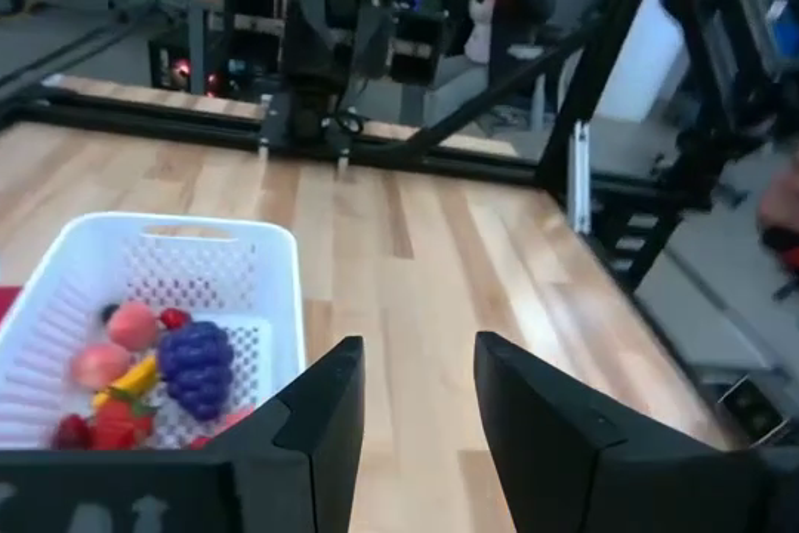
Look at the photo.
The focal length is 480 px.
> To get the red strawberry located at (74,434) out of the picture by the longest sideways route, do I slide it left or right?
right
> If the wrist turned the camera away from the produce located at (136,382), would it be turning right or left?
right
